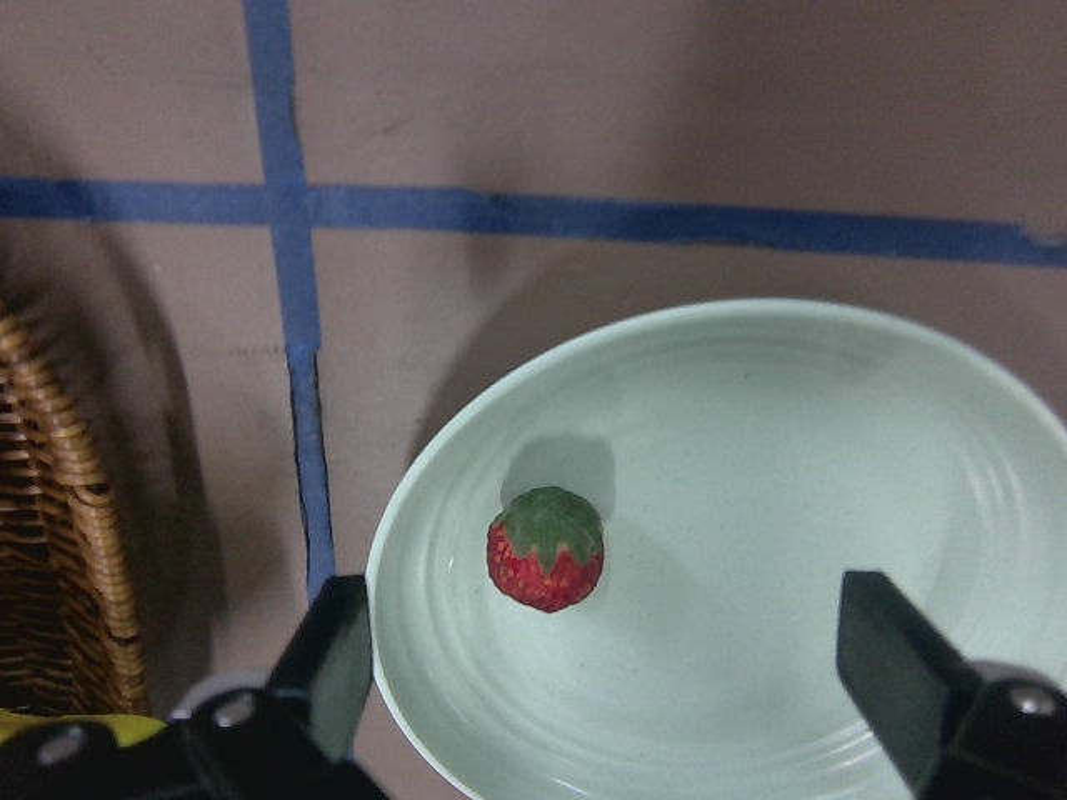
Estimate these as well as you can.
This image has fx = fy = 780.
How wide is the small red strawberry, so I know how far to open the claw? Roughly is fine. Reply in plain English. A grasp on the small red strawberry requires a jaw opening of about 3 centimetres.
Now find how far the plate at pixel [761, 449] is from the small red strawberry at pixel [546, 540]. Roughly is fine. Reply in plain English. The actual distance between the small red strawberry at pixel [546, 540] and the plate at pixel [761, 449] is close to 6 centimetres.
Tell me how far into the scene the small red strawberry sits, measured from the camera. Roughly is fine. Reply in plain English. The small red strawberry appears at a camera distance of 19 centimetres.
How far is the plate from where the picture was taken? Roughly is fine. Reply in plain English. The plate has a depth from the camera of 20 centimetres.
